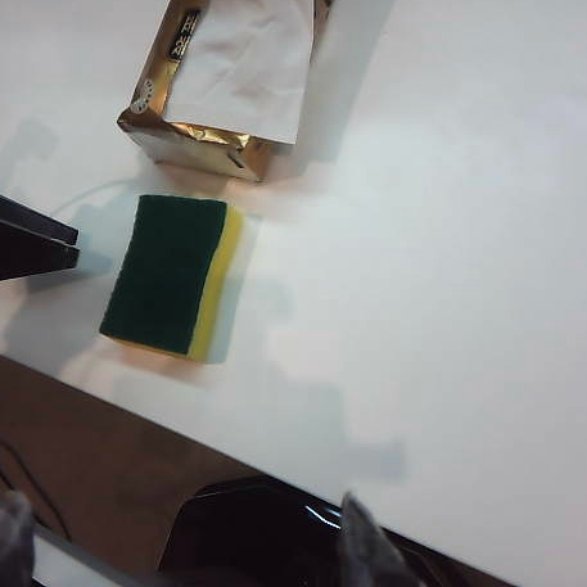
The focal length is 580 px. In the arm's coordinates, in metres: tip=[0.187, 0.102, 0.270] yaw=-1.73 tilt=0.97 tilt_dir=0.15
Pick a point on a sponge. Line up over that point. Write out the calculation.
Sponge: pixel (163, 305)
Spot straight below the gripper: (422, 502)
Offset right in the image ≈ -0.146 m
Offset up in the image ≈ 0.115 m
Image right, in the arm's axes = (cos(yaw), sin(yaw)) = (cos(-1.73), sin(-1.73)) = (-0.159, -0.987)
Image up, in the arm's axes = (-sin(yaw), cos(yaw)) = (0.987, -0.159)
Move = offset right * image right + offset up * image up = -0.146 * (-0.159, -0.987) + 0.115 * (0.987, -0.159) = (0.137, 0.126) m
New position = tip + move = (0.187, 0.102) + (0.137, 0.126) = (0.324, 0.228) m
Distance to move = sqrt(0.137^2 + 0.126^2) = 0.186 m
Lined up already (within 0.02 m)? 0.186 >= 0.02, so no
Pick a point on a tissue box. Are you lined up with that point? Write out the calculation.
Tissue box: pixel (231, 153)
Spot straight below the gripper: (422, 502)
Offset right in the image ≈ -0.090 m
Offset up in the image ≈ 0.202 m
Image right, in the arm's axes = (cos(yaw), sin(yaw)) = (cos(-1.73), sin(-1.73)) = (-0.159, -0.987)
Image up, in the arm's axes = (-sin(yaw), cos(yaw)) = (0.987, -0.159)
Move = offset right * image right + offset up * image up = -0.090 * (-0.159, -0.987) + 0.202 * (0.987, -0.159) = (0.214, 0.057) m
New position = tip + move = (0.187, 0.102) + (0.214, 0.057) = (0.401, 0.159) m
Distance to move = sqrt(0.214^2 + 0.057^2) = 0.221 m
Lined up (within 0.02 m)? 0.221 >= 0.02, so no
